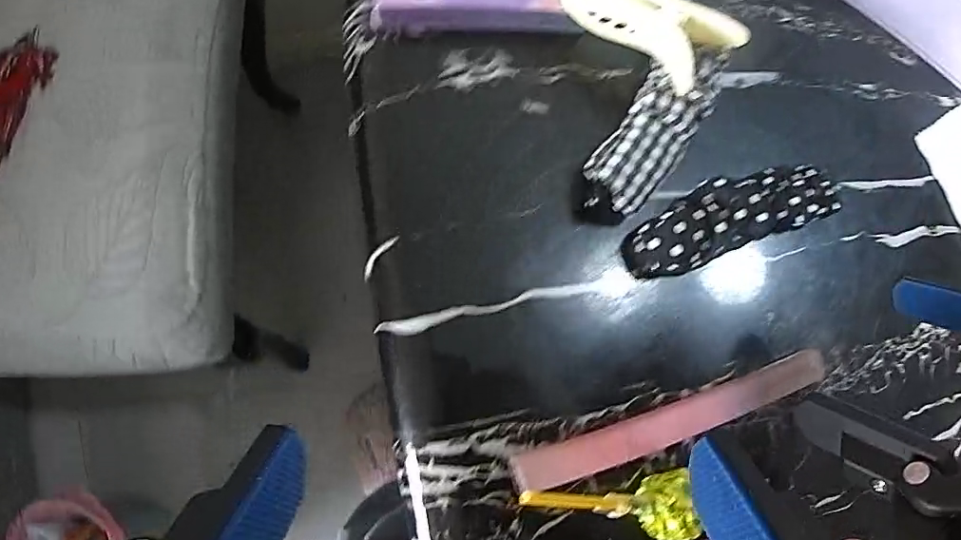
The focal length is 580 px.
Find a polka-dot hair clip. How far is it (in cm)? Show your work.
Position in the image: (732, 221)
Opposite edges: (712, 177), (741, 248)
Size in pixels = sqrt((741 - 712)^2 + (248 - 177)^2) = 77 px
Actual size: about 3.1 cm
Depth = focal length * actual size / size in pixels = 580 * 3.1 / 77 = 23.4 cm
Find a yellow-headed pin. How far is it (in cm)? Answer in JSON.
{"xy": [651, 497], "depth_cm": 18.3}
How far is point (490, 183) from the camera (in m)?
0.215
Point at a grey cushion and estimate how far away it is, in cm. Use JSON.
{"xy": [67, 164], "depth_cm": 45.3}
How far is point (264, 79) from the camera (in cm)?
81.4
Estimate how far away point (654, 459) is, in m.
0.203
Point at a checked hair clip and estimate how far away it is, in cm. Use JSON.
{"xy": [646, 145], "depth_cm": 20.0}
